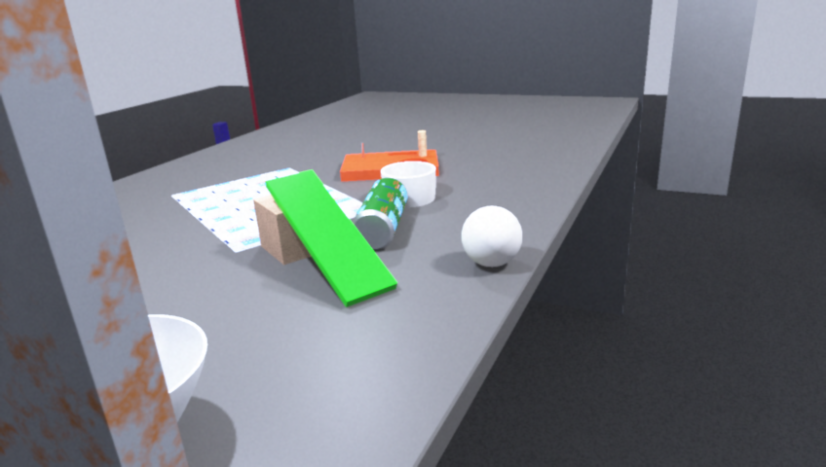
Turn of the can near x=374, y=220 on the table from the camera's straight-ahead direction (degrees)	8°
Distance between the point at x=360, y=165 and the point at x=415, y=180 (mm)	194 mm
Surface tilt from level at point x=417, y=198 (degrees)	84°
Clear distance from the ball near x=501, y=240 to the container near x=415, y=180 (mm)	178 mm
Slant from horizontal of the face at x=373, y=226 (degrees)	90°
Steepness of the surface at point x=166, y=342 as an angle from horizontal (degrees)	63°
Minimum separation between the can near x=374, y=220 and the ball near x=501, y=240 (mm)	87 mm
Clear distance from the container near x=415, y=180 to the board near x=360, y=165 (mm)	65 mm
